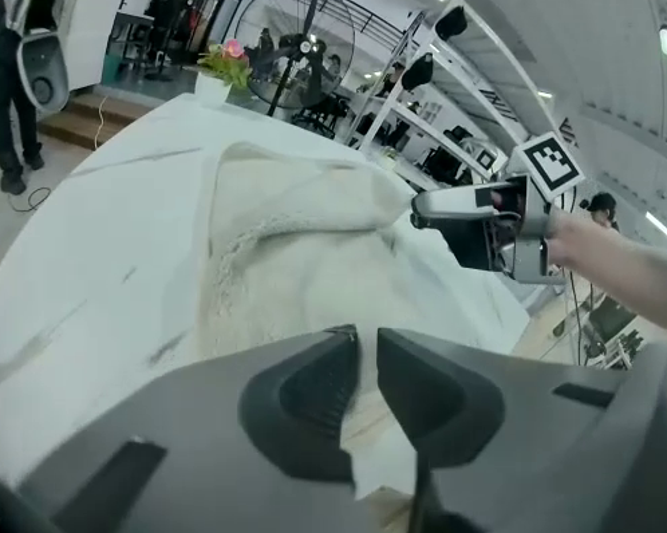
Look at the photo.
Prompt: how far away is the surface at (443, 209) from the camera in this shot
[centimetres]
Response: 18.5

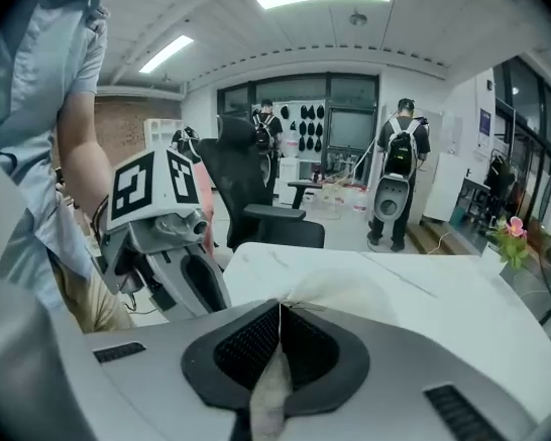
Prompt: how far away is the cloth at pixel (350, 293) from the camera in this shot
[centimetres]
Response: 19.8

